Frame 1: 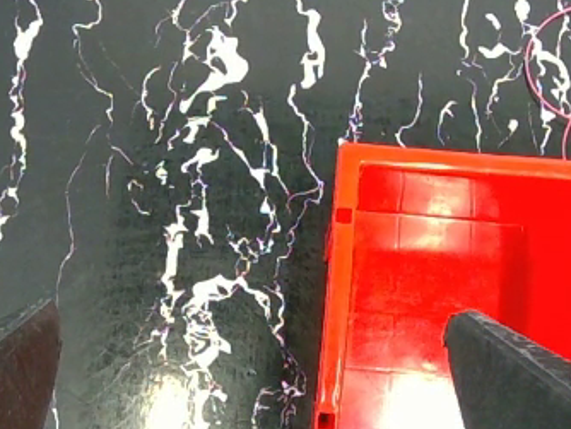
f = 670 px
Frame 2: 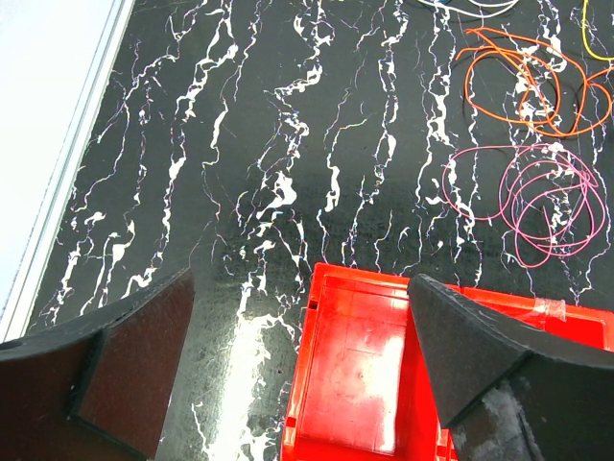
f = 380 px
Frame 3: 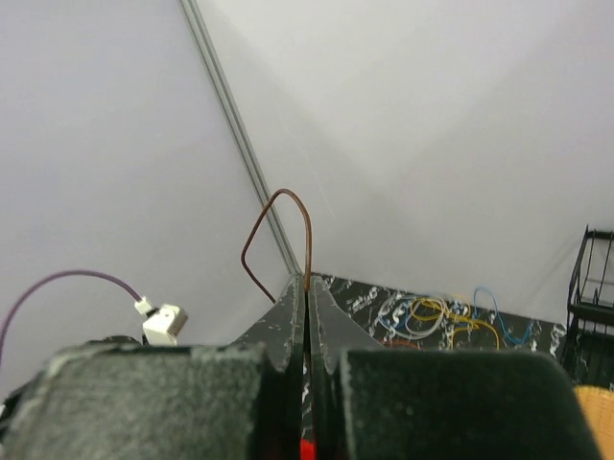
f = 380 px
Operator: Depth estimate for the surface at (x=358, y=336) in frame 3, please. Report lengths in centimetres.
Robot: 8.6 cm
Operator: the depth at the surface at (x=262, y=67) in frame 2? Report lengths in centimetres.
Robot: 44.7 cm
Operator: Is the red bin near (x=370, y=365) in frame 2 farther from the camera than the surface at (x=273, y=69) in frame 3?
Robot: no
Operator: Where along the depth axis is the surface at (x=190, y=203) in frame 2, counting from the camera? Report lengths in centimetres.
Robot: 40.7 cm
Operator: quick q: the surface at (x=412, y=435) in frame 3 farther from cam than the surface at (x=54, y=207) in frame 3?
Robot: no
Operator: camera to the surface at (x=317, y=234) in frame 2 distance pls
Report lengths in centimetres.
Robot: 39.5 cm
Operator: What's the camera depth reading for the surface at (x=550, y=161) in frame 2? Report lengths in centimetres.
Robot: 40.6 cm
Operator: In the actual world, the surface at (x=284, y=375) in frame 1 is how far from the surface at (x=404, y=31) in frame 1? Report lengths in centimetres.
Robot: 21.7 cm
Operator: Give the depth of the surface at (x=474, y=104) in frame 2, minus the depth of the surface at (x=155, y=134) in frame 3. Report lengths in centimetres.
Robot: -46.3 cm
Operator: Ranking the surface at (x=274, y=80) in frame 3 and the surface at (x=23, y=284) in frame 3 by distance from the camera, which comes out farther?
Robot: the surface at (x=274, y=80) in frame 3
